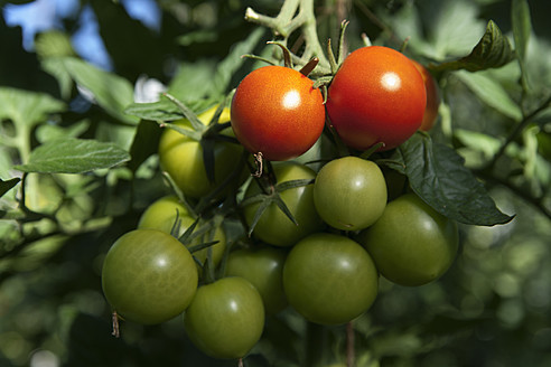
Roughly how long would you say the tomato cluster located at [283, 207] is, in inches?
My estimate is 5.1 inches.

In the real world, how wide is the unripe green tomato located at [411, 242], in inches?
About 1.3 inches, judging by the image.

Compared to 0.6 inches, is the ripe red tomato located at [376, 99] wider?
Yes.

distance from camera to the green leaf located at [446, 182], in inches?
Close to 10.3 inches.

